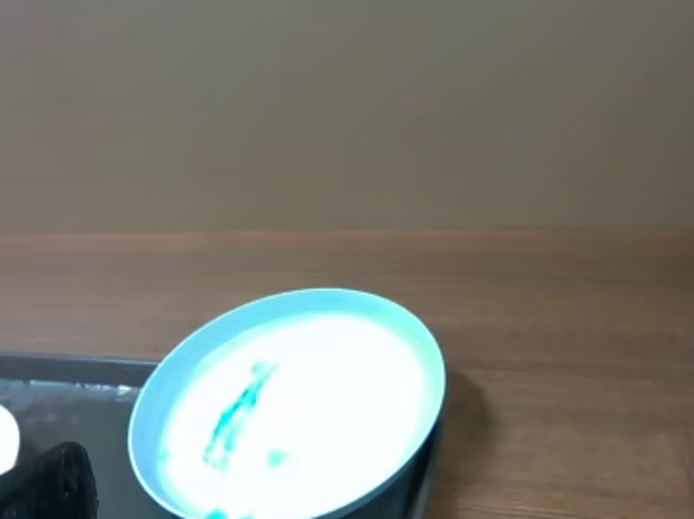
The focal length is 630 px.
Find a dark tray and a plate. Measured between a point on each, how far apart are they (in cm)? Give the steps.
Dark tray: at (68, 394), depth: about 43.8 cm
Plate: at (289, 403), depth: about 38.7 cm
Difference in the image plane: about 16.4 cm
Depth difference = 43.8 - 38.7 = 5.1 cm
Total distance = sqrt(difference in the image plane^2 + depth difference^2) = sqrt(16.4^2 + 5.1^2) = 17.2 cm
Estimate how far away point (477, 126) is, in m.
0.585
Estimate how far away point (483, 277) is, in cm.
54.1
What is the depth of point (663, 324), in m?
0.453
